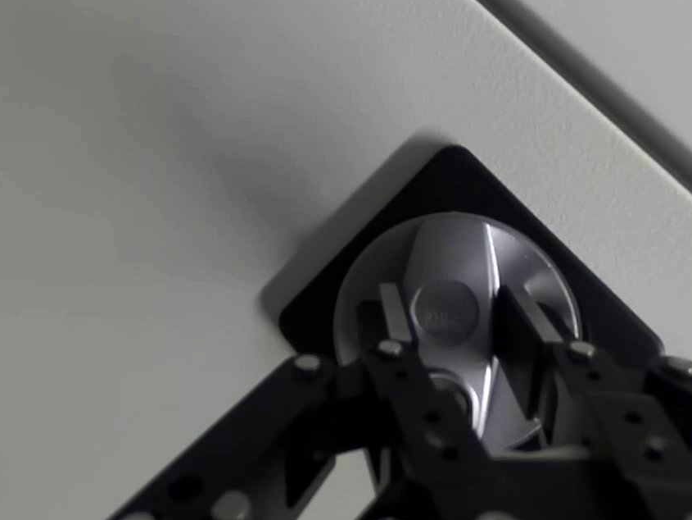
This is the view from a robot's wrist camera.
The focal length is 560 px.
### What's the range from the camera to the turn handle at <450, 286> (mm)? Return JSON.
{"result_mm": 174}

### Give me the range from the camera to pixel <367, 51>. (in mm) Return JSON.
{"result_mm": 189}

### camera to pixel <439, 419> distance pls
(in mm) Return JSON.
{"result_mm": 96}

### Which is closer to where the photo was taken from, pixel <150, 331> or pixel <639, 400>? Return JSON.
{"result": "pixel <639, 400>"}

### Who is nearer to the camera, pixel <341, 151> or pixel <61, 325>? Return JSON.
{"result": "pixel <341, 151>"}

